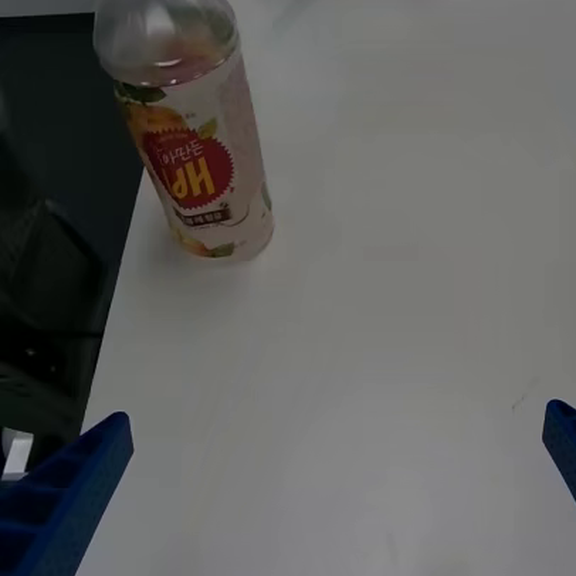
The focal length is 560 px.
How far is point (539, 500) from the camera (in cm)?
27.2
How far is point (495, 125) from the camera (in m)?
0.437
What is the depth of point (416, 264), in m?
0.357
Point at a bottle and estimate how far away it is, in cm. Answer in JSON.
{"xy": [176, 64], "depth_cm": 24.2}
